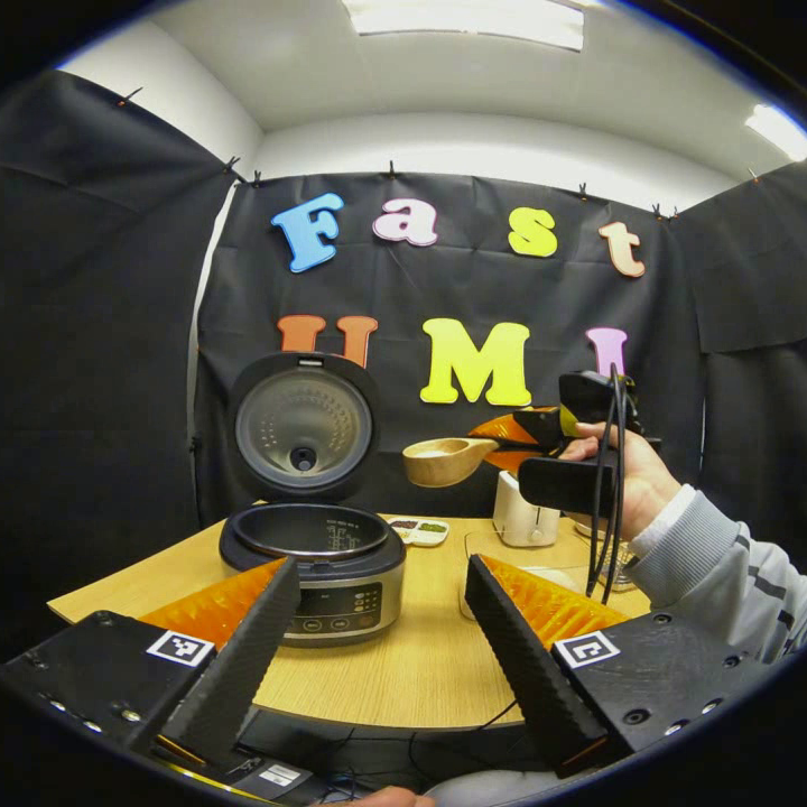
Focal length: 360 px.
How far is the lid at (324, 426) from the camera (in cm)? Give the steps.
Physical span ≈ 20.8 cm
Edge pixels: (233, 426), (377, 426)
Apparent span = 377 - 233 = 144 px
Distance from the camera = focal length · physical span / apparent span = 360 · 20.8 / 144 = 52.0 cm
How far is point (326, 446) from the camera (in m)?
0.525
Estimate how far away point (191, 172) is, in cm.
80.1
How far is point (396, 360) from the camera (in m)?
1.063
